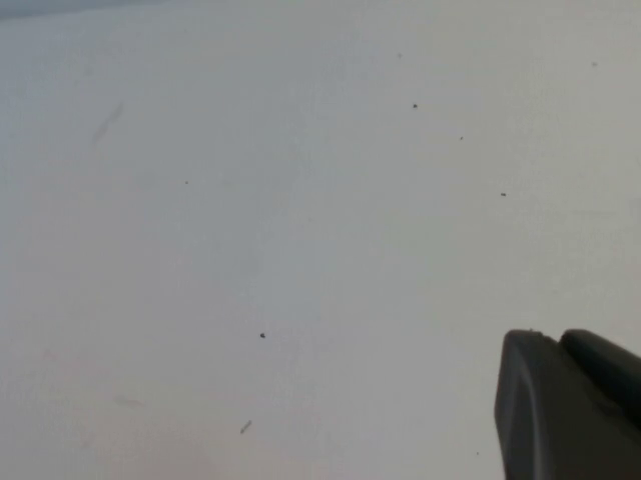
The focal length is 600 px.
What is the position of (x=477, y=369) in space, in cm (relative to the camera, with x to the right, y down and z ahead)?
(6.8, 5.2, 25.8)

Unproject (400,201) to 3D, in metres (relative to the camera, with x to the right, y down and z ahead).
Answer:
(0.046, -0.026, 0.336)

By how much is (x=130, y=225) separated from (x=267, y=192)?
0.268 ft

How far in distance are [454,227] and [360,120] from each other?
0.11 metres

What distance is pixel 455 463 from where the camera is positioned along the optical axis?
0.23 m

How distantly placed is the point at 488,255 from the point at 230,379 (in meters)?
0.14

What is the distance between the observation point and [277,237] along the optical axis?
0.33 metres

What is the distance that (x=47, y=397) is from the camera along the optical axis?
0.931 ft

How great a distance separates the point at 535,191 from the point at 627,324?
0.09 meters

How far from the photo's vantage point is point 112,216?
14.15 inches

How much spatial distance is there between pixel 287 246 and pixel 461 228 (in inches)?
3.61

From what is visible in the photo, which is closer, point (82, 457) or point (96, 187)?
point (82, 457)

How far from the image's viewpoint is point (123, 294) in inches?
12.56

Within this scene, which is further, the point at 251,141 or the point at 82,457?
the point at 251,141

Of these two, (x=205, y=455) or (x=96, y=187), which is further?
(x=96, y=187)

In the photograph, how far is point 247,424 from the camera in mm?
258

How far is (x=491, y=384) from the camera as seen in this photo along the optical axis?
254 mm

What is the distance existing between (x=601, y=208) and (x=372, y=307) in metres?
0.13

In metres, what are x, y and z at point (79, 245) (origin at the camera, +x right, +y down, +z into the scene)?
(-0.135, -0.001, 0.348)

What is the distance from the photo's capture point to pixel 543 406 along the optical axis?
8.3 cm

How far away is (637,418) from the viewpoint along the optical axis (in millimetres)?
81
